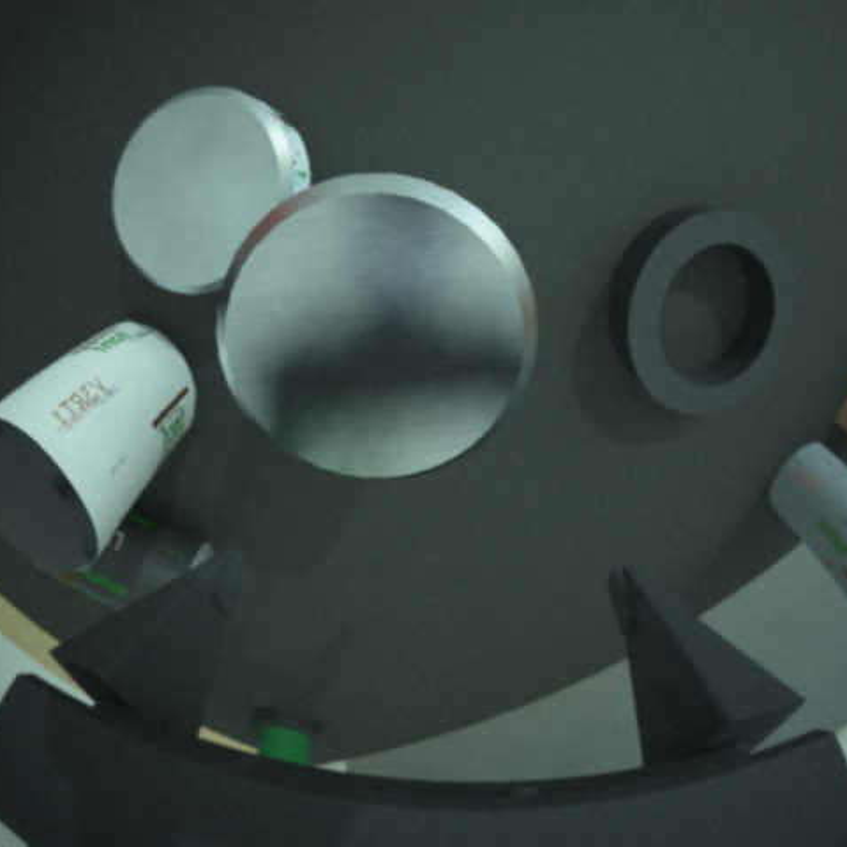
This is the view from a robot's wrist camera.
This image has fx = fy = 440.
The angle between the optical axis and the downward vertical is 30°.
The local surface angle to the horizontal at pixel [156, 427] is 90°.
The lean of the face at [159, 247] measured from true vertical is 90°.
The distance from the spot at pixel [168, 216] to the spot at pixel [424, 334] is 0.129m.
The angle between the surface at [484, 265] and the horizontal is 0°.
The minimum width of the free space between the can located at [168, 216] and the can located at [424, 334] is 0.010m.
